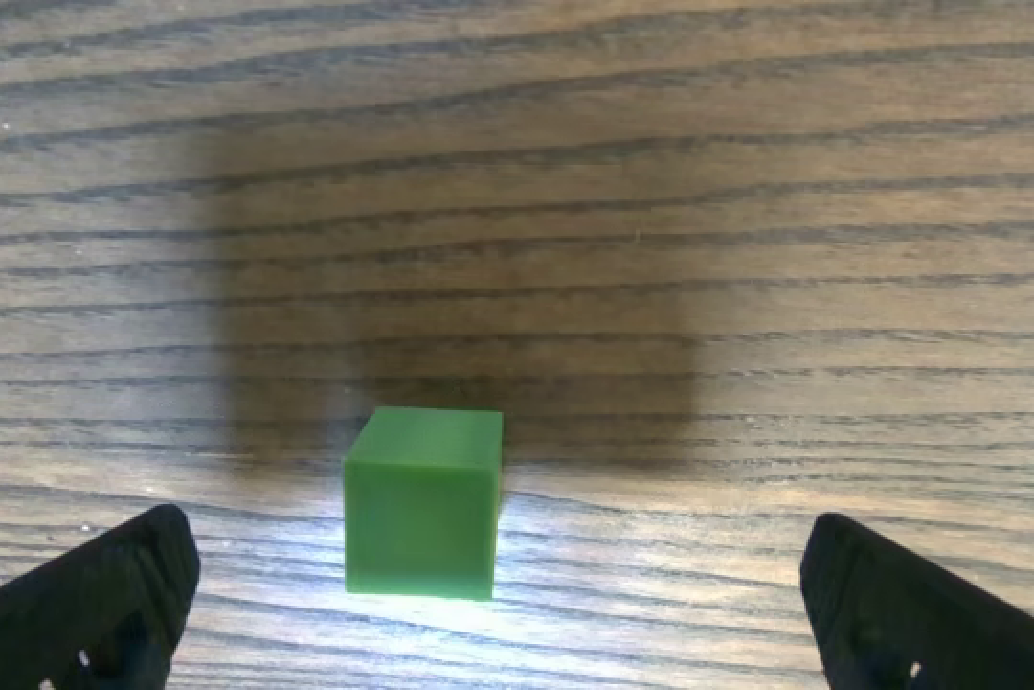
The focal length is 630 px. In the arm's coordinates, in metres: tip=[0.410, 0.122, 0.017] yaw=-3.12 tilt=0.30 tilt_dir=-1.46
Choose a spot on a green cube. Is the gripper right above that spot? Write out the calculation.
Green cube: at (424, 462)
Spot straight below the gripper: (498, 524)
Offset right in the image: about -0.013 m
Offset up in the image: about 0.011 m
Image right, in the arm's axes = (cos(yaw), sin(yaw)) = (cos(-3.12), sin(-3.12)) = (-1.000, -0.022)
Image up, in the arm's axes = (-sin(yaw), cos(yaw)) = (0.022, -1.000)
Move = offset right * image right + offset up * image up = -0.013 * (-1.000, -0.022) + 0.011 * (0.022, -1.000) = (0.013, -0.011) m
Goal = tip + move = (0.410, 0.122) + (0.013, -0.011) = (0.423, 0.111) m
Length of the move = sqrt(0.013^2 + (-0.011)^2) = 0.017 m
Lined up (within 0.02 m)? 0.017 < 0.02, so yes
